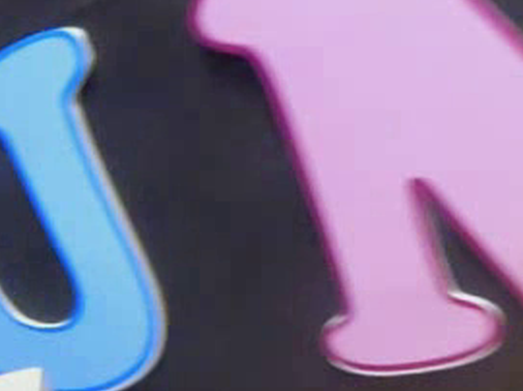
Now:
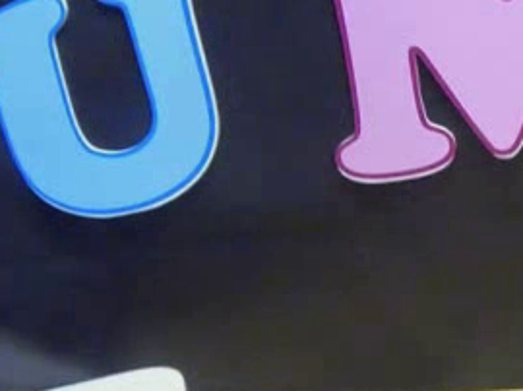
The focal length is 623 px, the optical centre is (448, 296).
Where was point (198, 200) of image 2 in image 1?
[159, 387]
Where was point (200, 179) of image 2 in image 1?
[154, 364]
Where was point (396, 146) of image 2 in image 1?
[409, 328]
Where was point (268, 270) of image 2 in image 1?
out of view
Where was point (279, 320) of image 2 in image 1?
out of view
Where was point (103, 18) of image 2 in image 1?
out of view
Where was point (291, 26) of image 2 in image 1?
[225, 150]
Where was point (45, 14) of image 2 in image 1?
out of view
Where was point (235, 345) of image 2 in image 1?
out of view
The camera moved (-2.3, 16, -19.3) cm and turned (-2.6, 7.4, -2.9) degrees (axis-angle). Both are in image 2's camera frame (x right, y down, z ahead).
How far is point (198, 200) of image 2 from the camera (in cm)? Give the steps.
Match in image 1: (159, 387)
Lens distortion: too large to triangulate
Estimated depth: about 61.6 cm
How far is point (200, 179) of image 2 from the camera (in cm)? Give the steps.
Match in image 1: (154, 364)
Lens distortion: too large to triangulate
Estimated depth: about 60.0 cm
